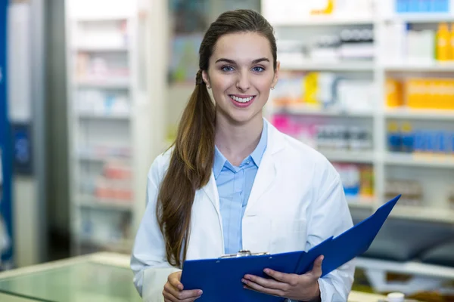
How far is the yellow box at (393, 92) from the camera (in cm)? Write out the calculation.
Opposite edges: (392, 78), (392, 107)
True size ≈ 24.1 cm
Size in the image = 107 - 78 = 29 px
Focal length ≈ 680 px
Depth = focal length * true size / size in the image = 680 * 24.1 / 29 = 565.1 cm
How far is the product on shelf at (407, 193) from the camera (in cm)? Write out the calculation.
Opposite edges: (384, 191), (423, 193)
True size ≈ 32.0 cm
Size in the image = sqrt((423 - 384)^2 + (193 - 191)^2) = 39 px
Depth = focal length * true size / size in the image = 680 * 32.0 / 39 = 557.9 cm
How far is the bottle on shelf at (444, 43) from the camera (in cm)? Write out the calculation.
Opposite edges: (445, 22), (443, 60)
True size ≈ 30.1 cm
Size in the image = sqrt((445 - 443)^2 + (60 - 22)^2) = 38 px
Depth = focal length * true size / size in the image = 680 * 30.1 / 38 = 538.6 cm
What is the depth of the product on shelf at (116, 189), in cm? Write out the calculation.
Opposite edges: (95, 186), (132, 191)
True size ≈ 38.2 cm
Size in the image = sqrt((132 - 95)^2 + (191 - 186)^2) = 37 px
Depth = focal length * true size / size in the image = 680 * 38.2 / 37 = 702.1 cm
